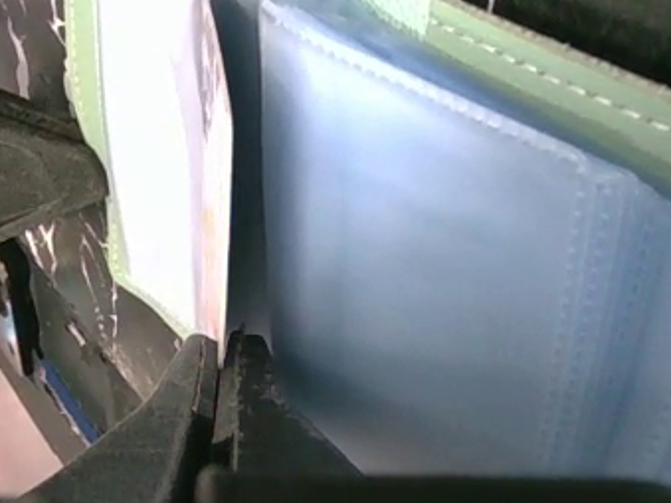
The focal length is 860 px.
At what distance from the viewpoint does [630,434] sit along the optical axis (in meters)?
0.10

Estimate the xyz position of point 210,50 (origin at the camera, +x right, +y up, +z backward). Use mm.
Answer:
(-20, 31, -132)

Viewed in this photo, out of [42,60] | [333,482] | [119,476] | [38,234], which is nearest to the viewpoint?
[333,482]

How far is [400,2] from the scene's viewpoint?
0.349 feet

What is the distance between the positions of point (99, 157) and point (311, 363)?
8.1cm

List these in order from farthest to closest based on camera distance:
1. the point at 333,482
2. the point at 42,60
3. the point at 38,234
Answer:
the point at 38,234 > the point at 42,60 > the point at 333,482

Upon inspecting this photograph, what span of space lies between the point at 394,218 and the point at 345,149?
0.01 meters

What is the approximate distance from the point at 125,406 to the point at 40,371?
0.08m

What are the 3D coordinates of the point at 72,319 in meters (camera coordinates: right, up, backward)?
(-0.092, -0.024, -0.294)

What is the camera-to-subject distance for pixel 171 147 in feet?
0.53

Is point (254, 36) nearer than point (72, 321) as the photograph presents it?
Yes

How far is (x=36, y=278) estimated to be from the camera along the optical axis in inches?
12.40

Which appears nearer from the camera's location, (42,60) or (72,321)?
(42,60)

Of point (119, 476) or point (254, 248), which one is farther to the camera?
point (254, 248)

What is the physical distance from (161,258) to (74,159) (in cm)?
3.1

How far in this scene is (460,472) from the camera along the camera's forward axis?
0.12 metres

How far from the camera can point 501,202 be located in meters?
0.10

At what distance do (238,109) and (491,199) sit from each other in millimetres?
49

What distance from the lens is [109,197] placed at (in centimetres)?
19.6

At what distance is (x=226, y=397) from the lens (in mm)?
110

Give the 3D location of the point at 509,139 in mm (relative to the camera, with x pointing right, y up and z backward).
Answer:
(18, 12, -94)

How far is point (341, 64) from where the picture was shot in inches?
4.31
